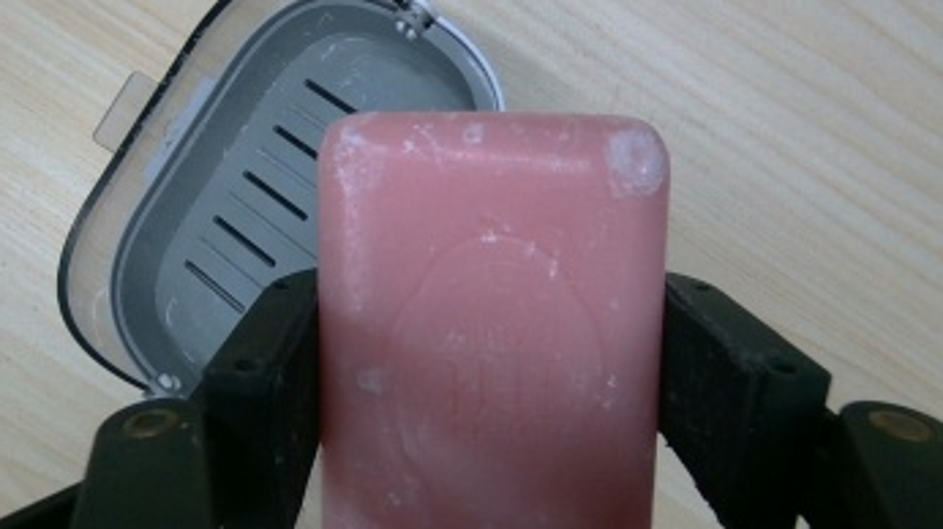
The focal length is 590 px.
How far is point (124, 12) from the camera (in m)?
0.204
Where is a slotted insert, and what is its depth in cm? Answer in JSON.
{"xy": [222, 227], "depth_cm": 17.9}
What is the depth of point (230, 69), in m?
0.172
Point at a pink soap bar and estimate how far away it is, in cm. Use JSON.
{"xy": [491, 257], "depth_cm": 8.1}
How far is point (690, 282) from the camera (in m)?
0.095
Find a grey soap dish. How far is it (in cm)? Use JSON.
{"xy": [312, 50], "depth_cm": 17.8}
